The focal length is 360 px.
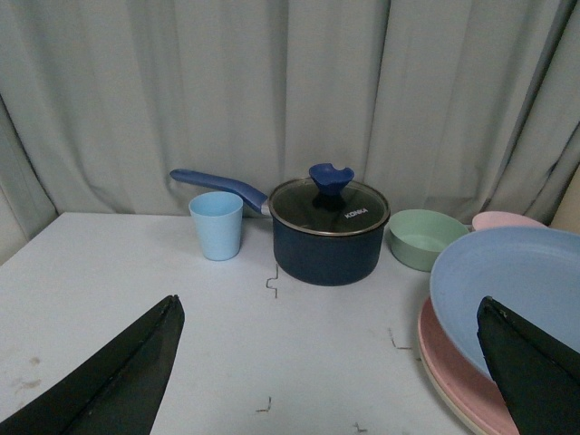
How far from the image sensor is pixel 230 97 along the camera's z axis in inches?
20.07

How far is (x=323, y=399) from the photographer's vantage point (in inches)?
14.00

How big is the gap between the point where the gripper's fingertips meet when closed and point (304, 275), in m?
0.401

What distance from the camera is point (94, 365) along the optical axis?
72 millimetres

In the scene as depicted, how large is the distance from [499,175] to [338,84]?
306 mm

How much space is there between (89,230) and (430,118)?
573mm

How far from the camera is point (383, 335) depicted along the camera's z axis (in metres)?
0.425

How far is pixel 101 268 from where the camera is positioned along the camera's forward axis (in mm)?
525

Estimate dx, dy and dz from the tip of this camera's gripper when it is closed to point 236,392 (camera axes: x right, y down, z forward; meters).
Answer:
(-0.063, 0.149, 0.258)

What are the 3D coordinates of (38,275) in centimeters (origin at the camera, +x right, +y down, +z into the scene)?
(-35.8, 7.6, 51.1)

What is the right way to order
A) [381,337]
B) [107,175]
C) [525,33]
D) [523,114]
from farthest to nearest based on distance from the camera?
[107,175]
[523,114]
[525,33]
[381,337]

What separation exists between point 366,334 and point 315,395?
0.102 m

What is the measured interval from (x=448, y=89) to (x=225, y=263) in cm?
40.2

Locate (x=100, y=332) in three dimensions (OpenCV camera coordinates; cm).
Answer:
(-22.6, 13.0, 42.7)

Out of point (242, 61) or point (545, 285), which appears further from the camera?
point (242, 61)

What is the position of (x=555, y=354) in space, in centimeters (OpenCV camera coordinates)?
(5.6, 2.8, 7.6)

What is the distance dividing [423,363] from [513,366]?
1.114ft

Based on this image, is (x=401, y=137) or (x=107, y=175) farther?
(x=107, y=175)

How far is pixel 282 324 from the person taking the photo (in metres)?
0.440

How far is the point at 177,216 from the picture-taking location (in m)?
0.647

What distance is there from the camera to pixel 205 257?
21.73 inches

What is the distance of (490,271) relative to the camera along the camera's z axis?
1.451 ft

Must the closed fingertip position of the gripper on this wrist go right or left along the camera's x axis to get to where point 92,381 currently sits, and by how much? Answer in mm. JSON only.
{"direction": "left", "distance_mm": 46}

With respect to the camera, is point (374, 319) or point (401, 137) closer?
point (374, 319)

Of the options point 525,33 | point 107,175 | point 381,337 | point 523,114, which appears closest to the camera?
point 381,337

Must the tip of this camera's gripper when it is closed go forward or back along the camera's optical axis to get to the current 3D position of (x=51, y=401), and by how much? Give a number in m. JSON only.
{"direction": "back", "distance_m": 0.038}

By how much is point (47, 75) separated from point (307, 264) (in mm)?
445
